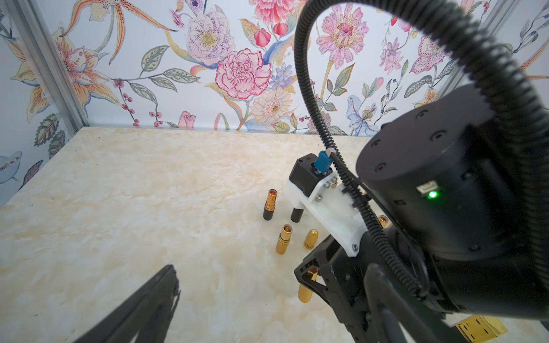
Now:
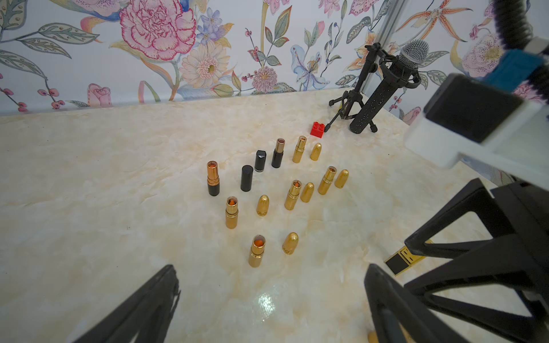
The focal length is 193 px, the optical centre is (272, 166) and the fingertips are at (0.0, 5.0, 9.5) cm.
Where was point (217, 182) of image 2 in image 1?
[273, 209]
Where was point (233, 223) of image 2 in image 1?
[283, 250]
